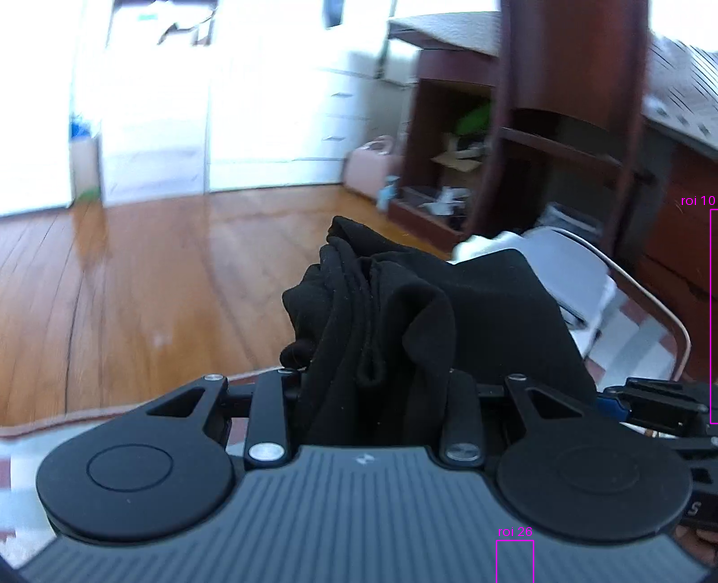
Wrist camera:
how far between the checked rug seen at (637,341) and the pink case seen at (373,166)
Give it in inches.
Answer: Estimated: 45.1 inches.
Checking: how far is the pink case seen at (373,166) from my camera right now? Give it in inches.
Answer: Maybe 52.6 inches.
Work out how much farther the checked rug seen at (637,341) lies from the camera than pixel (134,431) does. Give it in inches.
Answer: Estimated 18.5 inches.
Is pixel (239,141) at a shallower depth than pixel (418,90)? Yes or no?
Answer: No
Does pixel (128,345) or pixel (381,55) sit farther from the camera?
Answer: Farther: pixel (381,55)
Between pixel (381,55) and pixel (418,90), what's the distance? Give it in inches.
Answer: Just about 19.5 inches.
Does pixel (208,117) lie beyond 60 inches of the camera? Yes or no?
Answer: No
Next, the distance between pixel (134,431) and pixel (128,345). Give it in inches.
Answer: roughly 21.8 inches
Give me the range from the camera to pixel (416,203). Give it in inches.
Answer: Somewhere near 45.6 inches.
